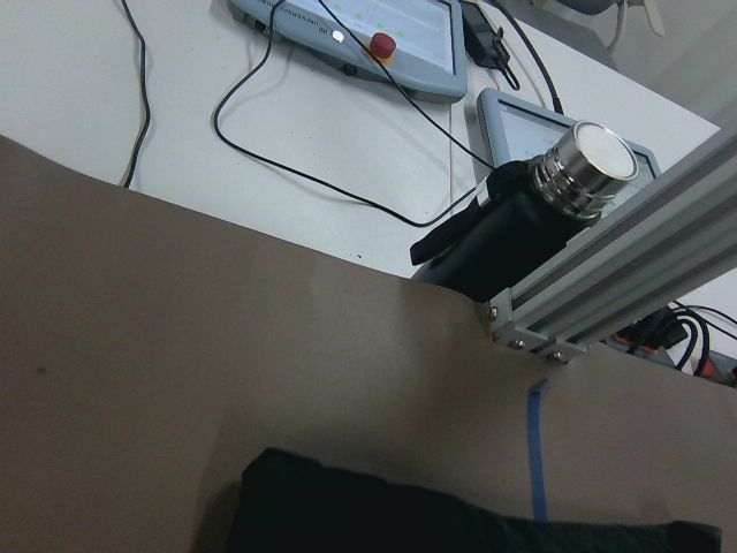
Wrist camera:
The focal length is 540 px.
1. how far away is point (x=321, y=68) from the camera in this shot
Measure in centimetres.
60.5
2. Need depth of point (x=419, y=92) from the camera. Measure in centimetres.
63.2
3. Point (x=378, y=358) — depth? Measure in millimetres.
320
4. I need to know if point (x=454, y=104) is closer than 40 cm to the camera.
No
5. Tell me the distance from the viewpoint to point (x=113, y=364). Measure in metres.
0.257
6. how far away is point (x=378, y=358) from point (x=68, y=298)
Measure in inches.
6.6
